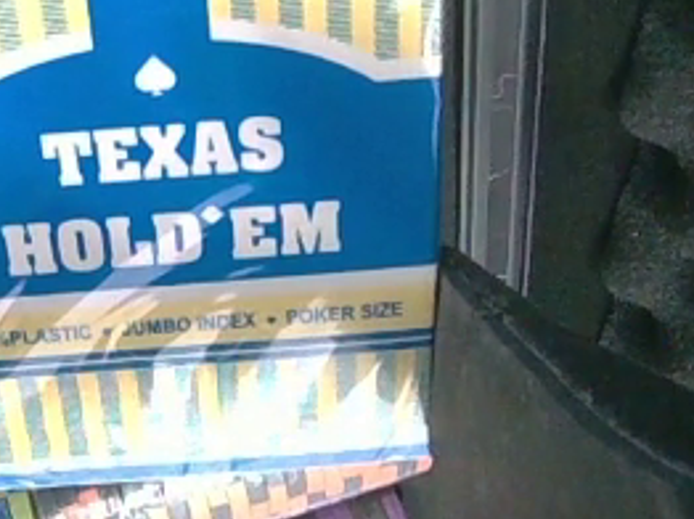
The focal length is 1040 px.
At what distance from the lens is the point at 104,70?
108 millimetres

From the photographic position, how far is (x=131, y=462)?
0.446 feet

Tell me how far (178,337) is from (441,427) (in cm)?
3.4

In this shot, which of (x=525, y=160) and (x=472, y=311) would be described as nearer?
(x=472, y=311)

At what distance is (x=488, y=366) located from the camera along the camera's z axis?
0.367ft

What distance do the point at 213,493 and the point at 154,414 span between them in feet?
0.141

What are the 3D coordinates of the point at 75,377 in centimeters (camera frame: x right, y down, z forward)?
(-3.4, 1.5, 12.8)

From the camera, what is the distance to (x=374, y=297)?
12.9 centimetres

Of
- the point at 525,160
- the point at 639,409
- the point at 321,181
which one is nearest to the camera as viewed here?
the point at 639,409

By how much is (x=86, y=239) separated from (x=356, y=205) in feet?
0.103

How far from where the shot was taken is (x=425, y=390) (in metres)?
0.137

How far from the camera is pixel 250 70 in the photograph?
4.35 inches

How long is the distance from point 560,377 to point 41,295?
60 millimetres

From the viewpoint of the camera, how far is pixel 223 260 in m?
0.123

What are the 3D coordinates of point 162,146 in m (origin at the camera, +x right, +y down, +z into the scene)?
(-0.021, -0.012, 0.114)

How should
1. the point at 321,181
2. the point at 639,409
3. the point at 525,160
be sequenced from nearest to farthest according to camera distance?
1. the point at 639,409
2. the point at 321,181
3. the point at 525,160

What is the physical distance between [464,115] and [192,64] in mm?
63

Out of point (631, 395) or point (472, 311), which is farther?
point (472, 311)

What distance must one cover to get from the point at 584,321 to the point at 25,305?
107 mm

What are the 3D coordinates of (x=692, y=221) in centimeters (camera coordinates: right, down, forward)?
(5.1, -0.6, 16.5)

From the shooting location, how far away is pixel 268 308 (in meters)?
0.127

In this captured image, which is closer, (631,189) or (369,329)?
(369,329)

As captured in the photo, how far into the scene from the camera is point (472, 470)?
4.69 inches
